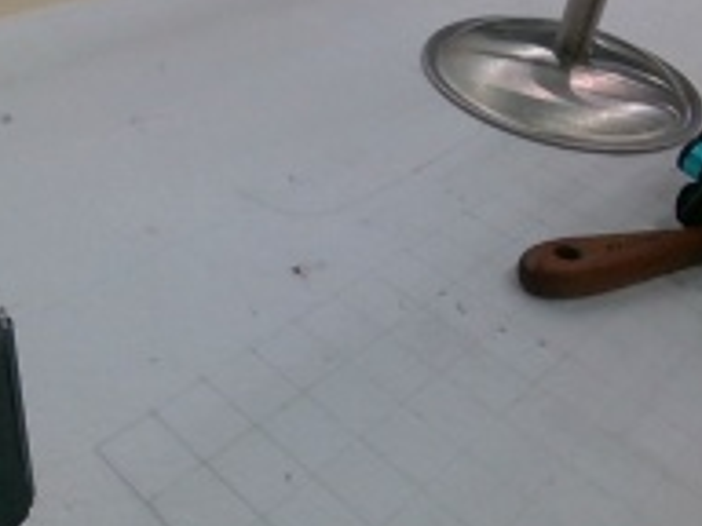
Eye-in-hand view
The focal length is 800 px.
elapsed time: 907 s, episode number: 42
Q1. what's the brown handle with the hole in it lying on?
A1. it's lying on a white surface with faint grid lines.

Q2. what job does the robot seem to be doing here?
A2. probably picking up or sorting objects

Q3. Estimate the distance from the camera to the spot @ 619,257. A rough figure will do.
A3. Estimated at 0.30 m.

Q4. From this vantage point, how far off is point 301,158? A rough figure will do.
A4. 0.35 m from the camera.

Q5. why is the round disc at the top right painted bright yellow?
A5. it's not yellow, it's shiny silver metal

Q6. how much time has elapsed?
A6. 907 seconds have elapsed.

Q7. i need the depth for point 484,509
A rough figure will do.
A7. About 0.22 m.

Q8. Looking at this photo, what's the depth of point 648,491? A rough figure will do.
A8. The camera is 0.23 m from point 648,491.

